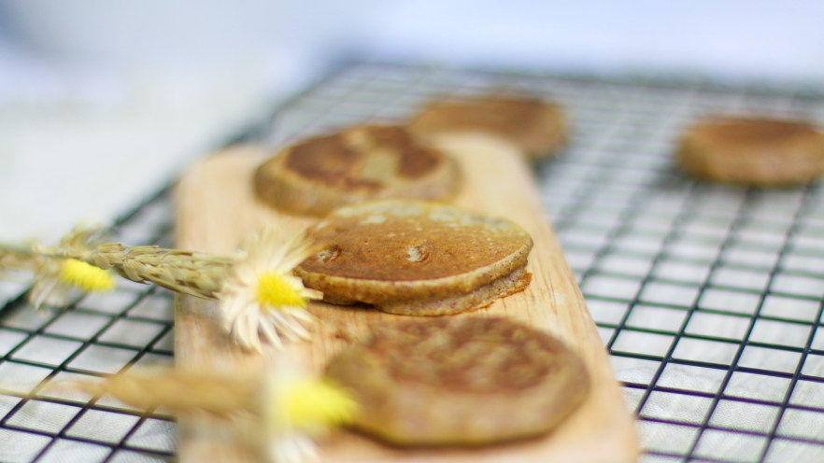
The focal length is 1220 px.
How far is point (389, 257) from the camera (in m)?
0.41
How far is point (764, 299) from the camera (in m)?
0.45
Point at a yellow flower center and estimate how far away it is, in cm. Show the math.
Position in the image: (318, 403)
Edges: (283, 398), (357, 407)
Apparent span = √((357 - 283)² + (407 - 398)²) = 75 px
Actual span ≈ 2.0 cm
Depth = focal length · actual span / apparent span = 1220 · 2.0 / 75 = 32.5 cm
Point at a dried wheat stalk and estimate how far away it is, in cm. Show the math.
Position in the image: (159, 267)
Edges: (41, 254), (222, 276)
Apparent span = √((222 - 41)² + (276 - 254)²) = 182 px
Actual span ≈ 5.8 cm
Depth = focal length · actual span / apparent span = 1220 · 5.8 / 182 = 38.9 cm
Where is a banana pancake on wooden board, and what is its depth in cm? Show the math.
Position in the image: (459, 381)
Edges: (326, 375), (588, 381)
Apparent span = √((588 - 326)² + (381 - 375)²) = 262 px
Actual span ≈ 7.3 cm
Depth = focal length · actual span / apparent span = 1220 · 7.3 / 262 = 34.0 cm
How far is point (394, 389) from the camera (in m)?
0.34
